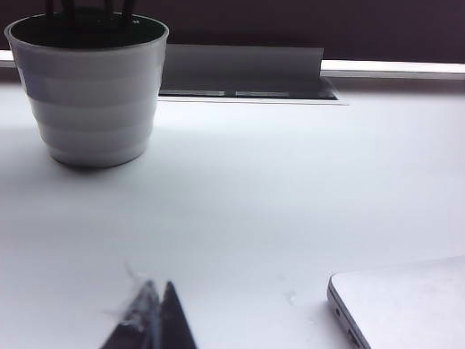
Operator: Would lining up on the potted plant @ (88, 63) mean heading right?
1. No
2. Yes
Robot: 1
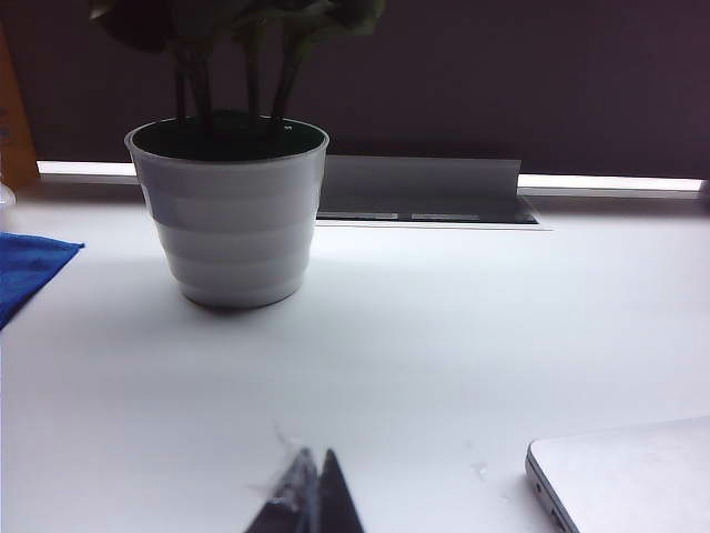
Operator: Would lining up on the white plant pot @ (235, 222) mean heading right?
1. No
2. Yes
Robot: 1
